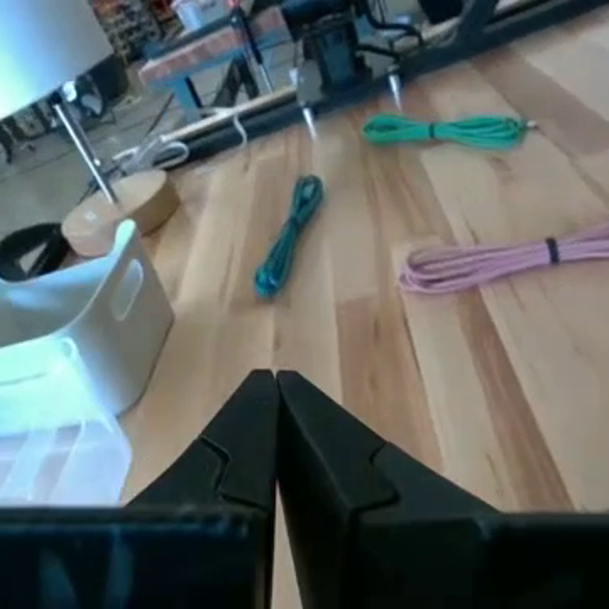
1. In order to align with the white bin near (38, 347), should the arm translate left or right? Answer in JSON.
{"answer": "left"}
